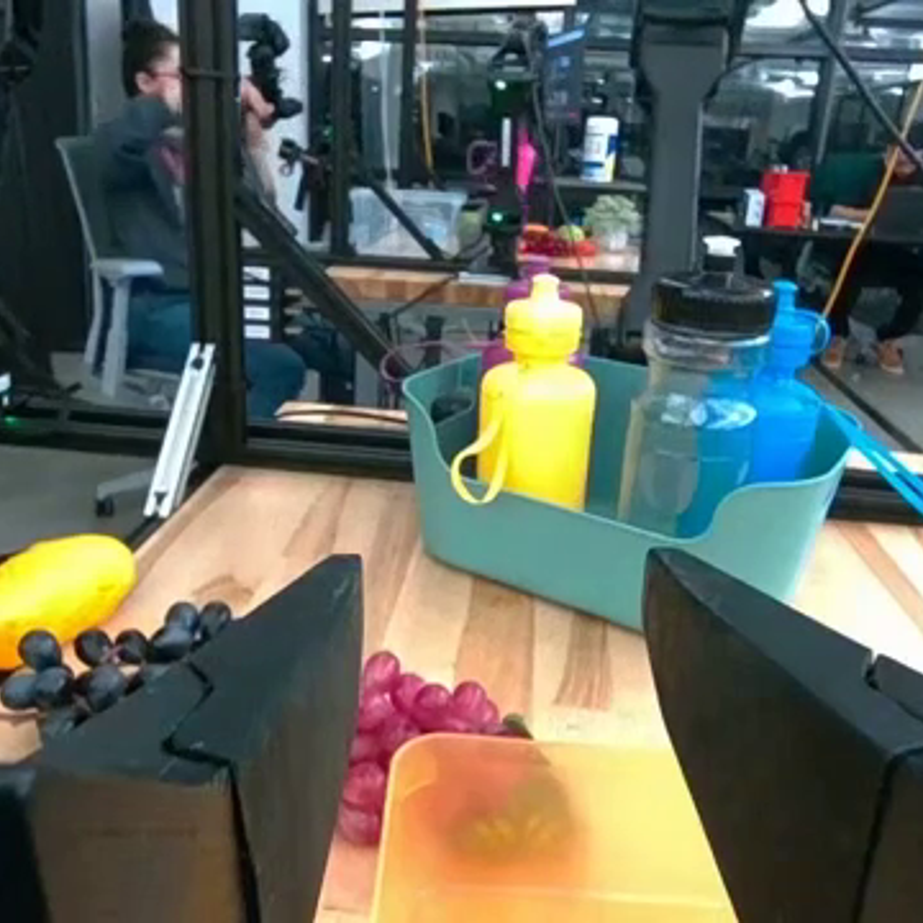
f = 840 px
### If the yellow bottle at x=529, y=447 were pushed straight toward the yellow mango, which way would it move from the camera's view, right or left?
left

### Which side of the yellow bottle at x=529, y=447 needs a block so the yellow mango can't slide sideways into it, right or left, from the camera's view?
left

